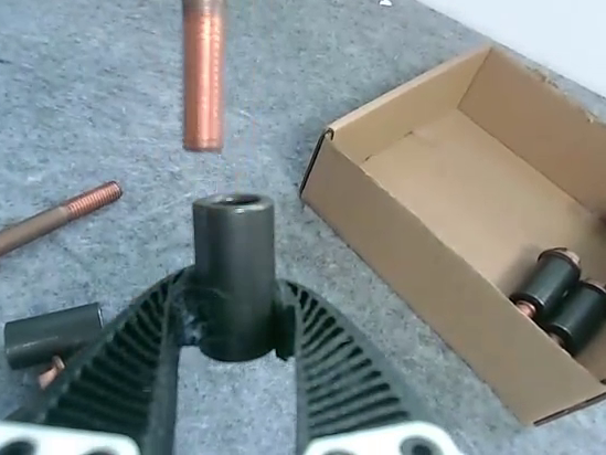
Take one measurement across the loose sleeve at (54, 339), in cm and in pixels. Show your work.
Physical size: about 1.7 cm
Endpoints: (48, 312), (58, 355)
Size in the image = sqrt((58 - 48)^2 + (355 - 312)^2) = 44 px
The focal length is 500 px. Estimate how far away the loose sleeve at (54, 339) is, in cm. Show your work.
Depth = focal length * physical size / size in the image = 500 * 1.7 / 44 = 19.3 cm
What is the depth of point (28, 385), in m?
0.185
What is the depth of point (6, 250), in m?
0.209
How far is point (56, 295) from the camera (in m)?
0.208
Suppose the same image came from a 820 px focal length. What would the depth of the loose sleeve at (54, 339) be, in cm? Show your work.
Depth = focal length * physical size / size in the image = 820 * 1.7 / 44 = 31.7 cm
